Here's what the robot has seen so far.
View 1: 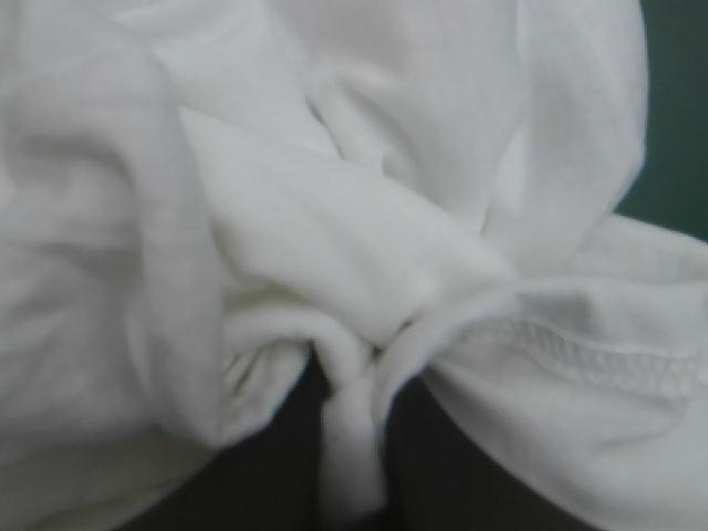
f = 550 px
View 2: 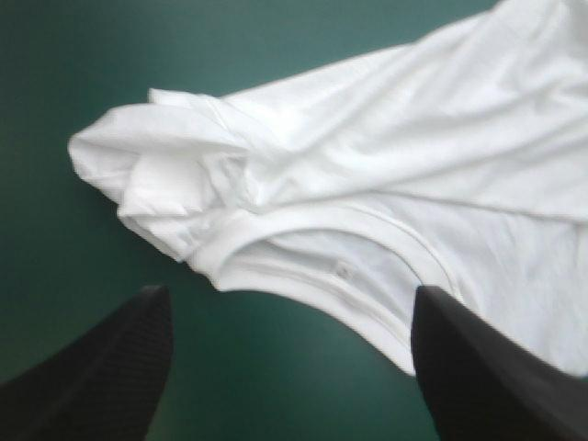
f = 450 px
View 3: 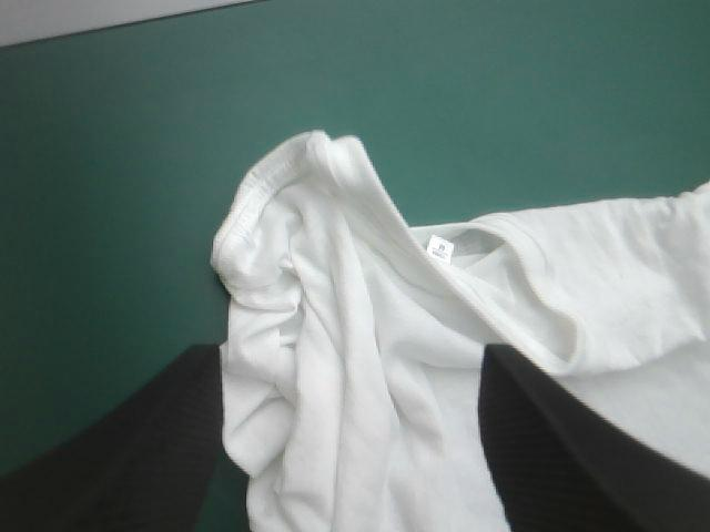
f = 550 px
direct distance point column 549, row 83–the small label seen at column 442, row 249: 15.8 cm.
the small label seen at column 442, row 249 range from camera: 32.5 cm.
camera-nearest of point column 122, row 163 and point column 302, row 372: Point column 302, row 372.
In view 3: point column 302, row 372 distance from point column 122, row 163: 16.3 cm.
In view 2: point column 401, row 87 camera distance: 35.7 cm.
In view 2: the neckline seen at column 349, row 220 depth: 33.2 cm.
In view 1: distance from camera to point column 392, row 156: 10.9 cm.
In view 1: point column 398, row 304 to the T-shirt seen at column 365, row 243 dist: 1.3 cm.
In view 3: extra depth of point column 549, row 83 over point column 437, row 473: 9.1 cm.
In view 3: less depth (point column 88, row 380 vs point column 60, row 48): Point column 88, row 380.
